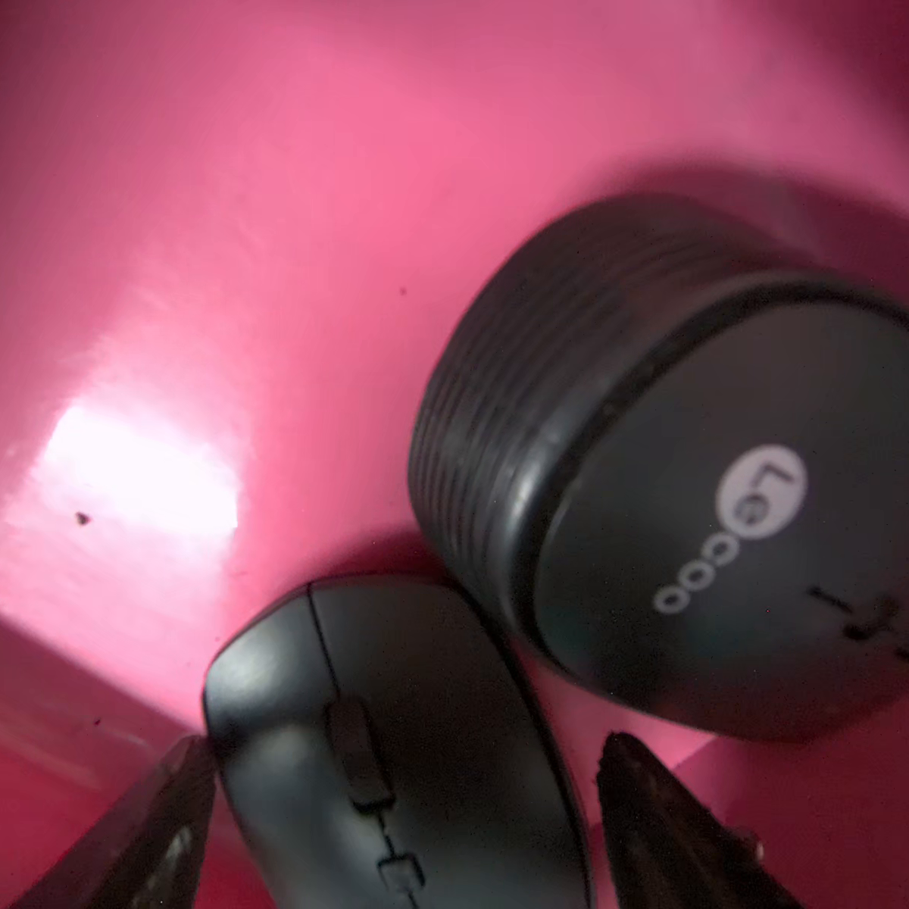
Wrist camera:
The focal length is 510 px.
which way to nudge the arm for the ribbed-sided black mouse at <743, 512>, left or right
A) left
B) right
B
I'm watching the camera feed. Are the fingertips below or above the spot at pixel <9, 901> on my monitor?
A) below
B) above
B
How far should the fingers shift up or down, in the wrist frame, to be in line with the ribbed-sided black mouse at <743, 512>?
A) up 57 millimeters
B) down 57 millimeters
A
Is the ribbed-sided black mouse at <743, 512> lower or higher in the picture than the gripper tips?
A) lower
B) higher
B
